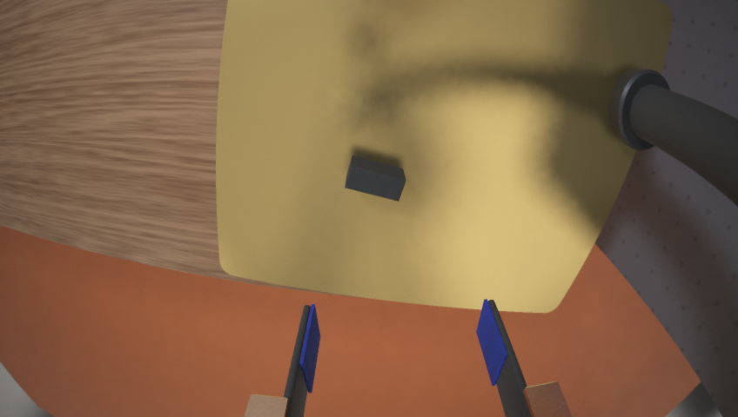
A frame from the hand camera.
Q1. Checking: how far is the block located at [375, 178] from my camera right now? [mm]
A1. Depth: 284 millimeters.

Q2. how far away is the spot at pixel [130, 48] from the camera in this shot
[mm]
A2. Estimated at 247 millimeters.

Q3. Let me check the distance from the spot at pixel [203, 334] to the block located at [375, 178]. [mm]
A3. 1604 millimeters or so.

Q4. How much extra depth does the spot at pixel [663, 317] have over the spot at pixel [130, 195]? [mm]
A4. Approximately 68 millimeters.

Q5. How far back from the lens is the spot at pixel [219, 59]? [mm]
A5. It's 261 millimeters away.

